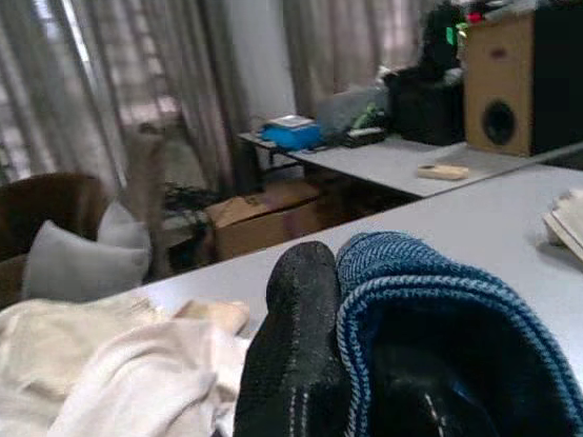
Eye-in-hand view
From the viewpoint of this photo, the spot at pixel (344,260) is 0.081 m away.
The spot at pixel (156,411) lies at roughly 0.302 m from the camera.
The distance separating the spot at pixel (189,301) and the spot at pixel (418,291) is roughly 0.548 m.
The estimated distance from the spot at pixel (344,260) to the spot at pixel (429,192) is 0.850 m.
The depth offset of the spot at pixel (429,192) relative to the spot at pixel (360,240) is 0.789 m.
The spot at pixel (556,14) appears at a camera distance of 0.878 m.
The spot at pixel (189,301) has a depth from the camera of 0.575 m.
